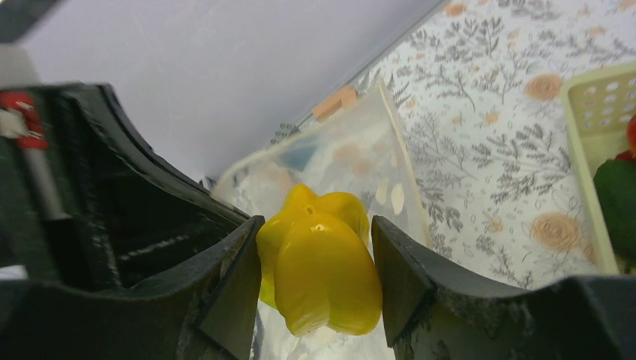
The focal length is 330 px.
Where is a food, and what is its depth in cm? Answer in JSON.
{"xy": [321, 288], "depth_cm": 11.3}
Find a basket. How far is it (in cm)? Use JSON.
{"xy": [599, 91], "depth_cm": 28.3}
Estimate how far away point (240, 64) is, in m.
0.553
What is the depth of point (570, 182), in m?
0.323
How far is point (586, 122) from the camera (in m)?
0.313
